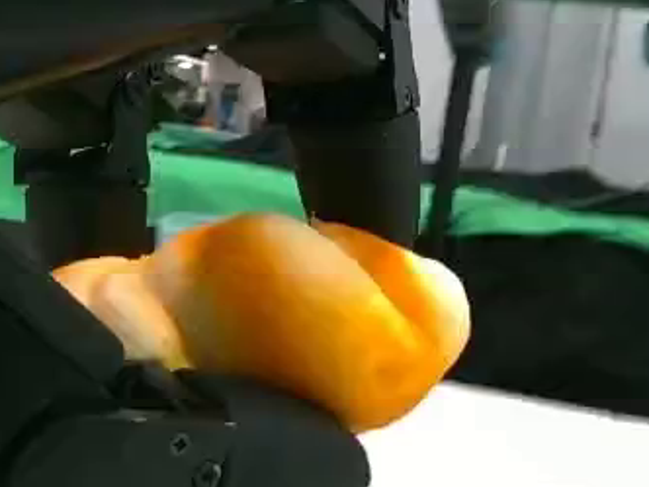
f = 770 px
### Which of the two, the surface at (x=503, y=94) or the surface at (x=409, y=464), is further from the camera? Return JSON.
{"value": "surface at (x=503, y=94)"}

### So how far away from us is the surface at (x=642, y=446) in this picture, in millimeters? Return JSON.
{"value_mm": 439}

### Which lies at the greater depth: the surface at (x=569, y=311) or the surface at (x=563, y=55)? Return JSON.
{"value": "surface at (x=563, y=55)"}

